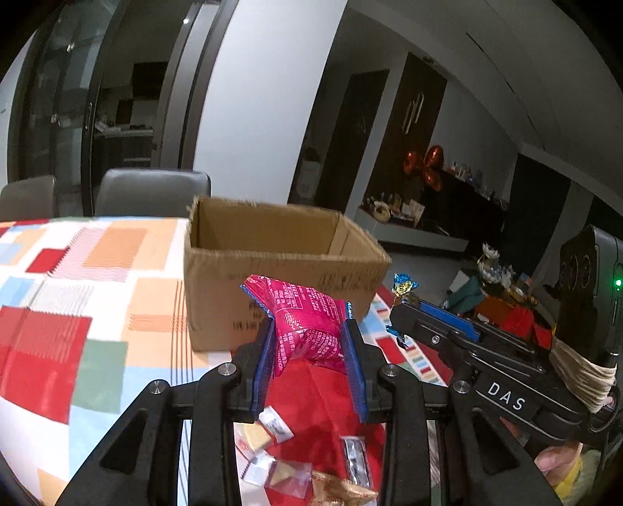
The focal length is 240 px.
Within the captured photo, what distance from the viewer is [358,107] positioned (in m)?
2.598

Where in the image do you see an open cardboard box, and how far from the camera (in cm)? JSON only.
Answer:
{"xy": [279, 264], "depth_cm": 22.7}

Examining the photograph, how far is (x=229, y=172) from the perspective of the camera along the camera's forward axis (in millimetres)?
1233

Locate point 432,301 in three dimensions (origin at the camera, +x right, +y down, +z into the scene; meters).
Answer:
(1.158, 0.348, 2.011)

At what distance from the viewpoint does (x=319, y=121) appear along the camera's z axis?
127.66 inches

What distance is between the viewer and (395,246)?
277.8 centimetres

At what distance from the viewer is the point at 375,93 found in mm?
2249

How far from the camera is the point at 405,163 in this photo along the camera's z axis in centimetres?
233.4

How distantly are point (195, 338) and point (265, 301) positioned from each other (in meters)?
0.186

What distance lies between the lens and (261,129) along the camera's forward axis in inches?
45.27

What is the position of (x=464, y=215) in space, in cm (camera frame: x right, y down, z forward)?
(231.9, -72.8, 297.1)

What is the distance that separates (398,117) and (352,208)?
121.0cm

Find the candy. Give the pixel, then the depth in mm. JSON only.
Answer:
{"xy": [403, 286], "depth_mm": 178}

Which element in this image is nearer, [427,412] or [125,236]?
[427,412]

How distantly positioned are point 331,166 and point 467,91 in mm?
2344

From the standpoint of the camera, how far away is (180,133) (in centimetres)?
106.7

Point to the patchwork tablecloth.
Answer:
[78,311]

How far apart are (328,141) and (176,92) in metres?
2.691

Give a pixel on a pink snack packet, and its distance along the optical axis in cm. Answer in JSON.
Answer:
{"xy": [304, 315], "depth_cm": 11.0}

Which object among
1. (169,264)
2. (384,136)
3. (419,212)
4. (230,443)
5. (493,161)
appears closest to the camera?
(230,443)
